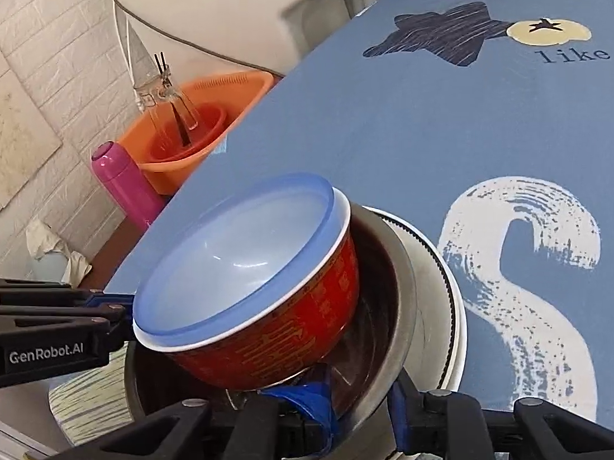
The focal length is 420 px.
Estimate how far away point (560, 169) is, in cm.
27.0
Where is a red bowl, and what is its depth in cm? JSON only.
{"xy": [302, 330], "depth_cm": 12.9}
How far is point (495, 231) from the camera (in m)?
0.255
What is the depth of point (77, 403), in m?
0.267
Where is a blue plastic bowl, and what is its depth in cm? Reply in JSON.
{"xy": [249, 252], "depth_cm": 17.3}
